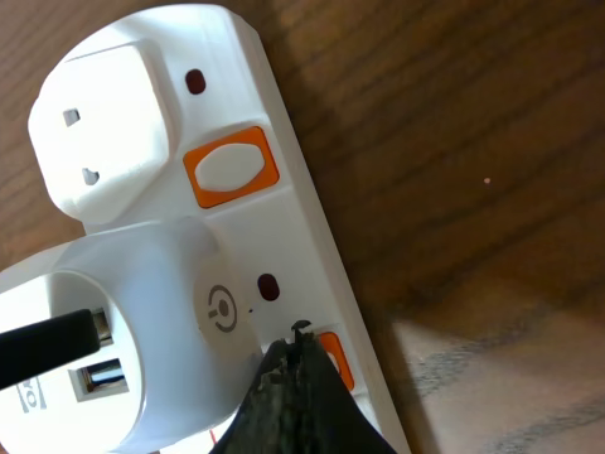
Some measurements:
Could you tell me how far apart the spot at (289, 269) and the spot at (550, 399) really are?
7.2 centimeters

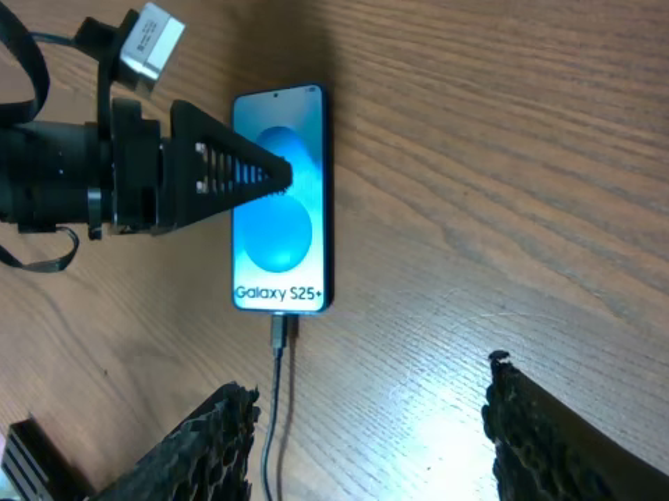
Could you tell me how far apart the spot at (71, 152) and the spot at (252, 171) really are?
9.4 centimeters

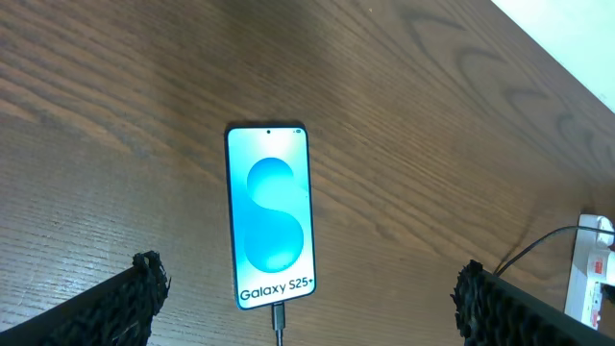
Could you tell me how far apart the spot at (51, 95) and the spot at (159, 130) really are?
7.2 centimeters

